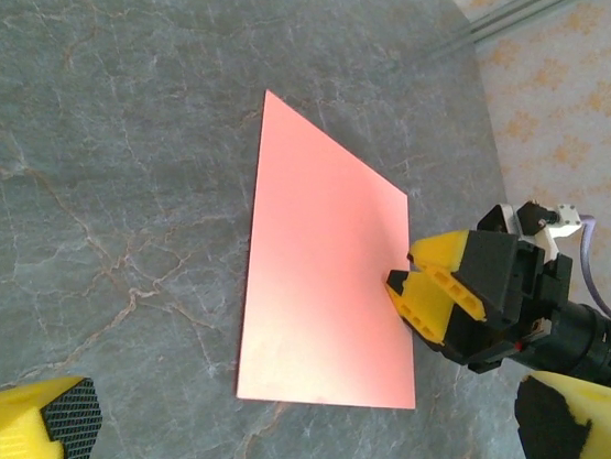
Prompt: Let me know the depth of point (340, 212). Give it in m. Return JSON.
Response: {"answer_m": 0.323}

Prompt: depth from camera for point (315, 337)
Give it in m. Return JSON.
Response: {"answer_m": 0.271}

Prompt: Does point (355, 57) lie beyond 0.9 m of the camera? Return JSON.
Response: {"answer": false}

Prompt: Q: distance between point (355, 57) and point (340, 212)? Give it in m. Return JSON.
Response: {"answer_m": 0.162}

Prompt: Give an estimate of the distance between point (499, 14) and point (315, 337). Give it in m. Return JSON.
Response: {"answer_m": 0.762}

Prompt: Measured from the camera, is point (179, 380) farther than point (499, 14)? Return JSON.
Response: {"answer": false}

